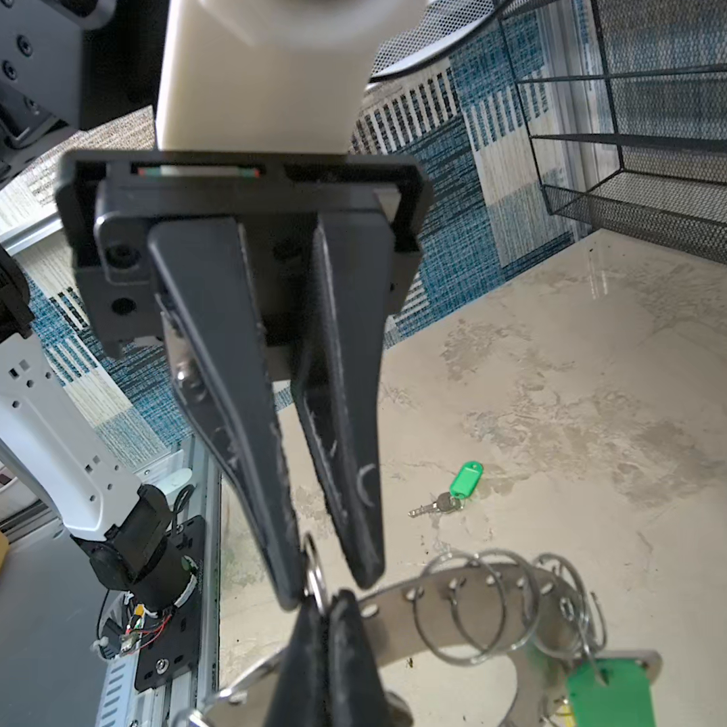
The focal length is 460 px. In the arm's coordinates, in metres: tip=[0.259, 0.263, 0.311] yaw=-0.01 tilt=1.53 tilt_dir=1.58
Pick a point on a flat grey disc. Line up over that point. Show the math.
Flat grey disc: at (386, 602)
Spot straight below the gripper: below the image
Offset right in the image ≈ 0.012 m
Offset up in the image ≈ 0.008 m
Image right, in the arm's axes = (cos(yaw), sin(yaw)) = (cos(-0.01), sin(-0.01)) = (1.000, -0.010)
Image up, in the arm's axes = (-sin(yaw), cos(yaw)) = (0.010, 1.000)
Move = offset right × image right + offset up × image up = 0.012 × (1.000, -0.010) + 0.008 × (0.010, 1.000) = (0.012, 0.008) m
New position = tip + move = (0.259, 0.263) + (0.012, 0.008) = (0.271, 0.271) m
Length of the move = √(0.012² + 0.008²) = 0.014 m
Lined up before the move (within 0.02 m)? 0.014 < 0.02, so yes
